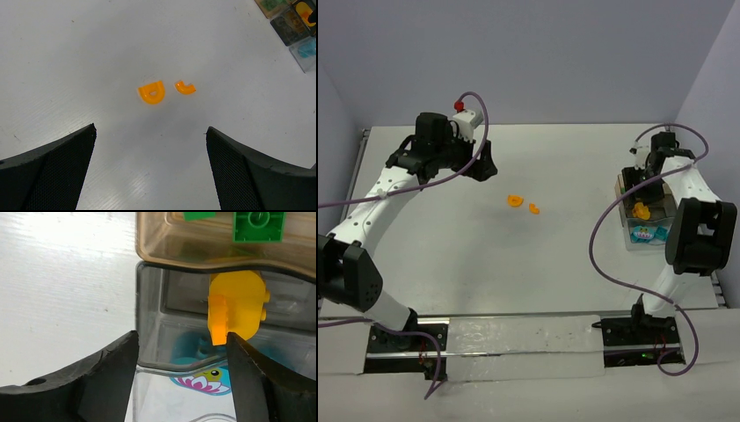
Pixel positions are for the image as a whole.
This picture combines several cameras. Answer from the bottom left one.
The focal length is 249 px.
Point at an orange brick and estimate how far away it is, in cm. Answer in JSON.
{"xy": [237, 306], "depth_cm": 17.8}
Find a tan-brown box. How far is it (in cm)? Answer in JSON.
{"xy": [172, 238], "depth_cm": 17.9}
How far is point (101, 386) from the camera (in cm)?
9.1
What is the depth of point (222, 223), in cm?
18.0
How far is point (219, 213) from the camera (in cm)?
17.7
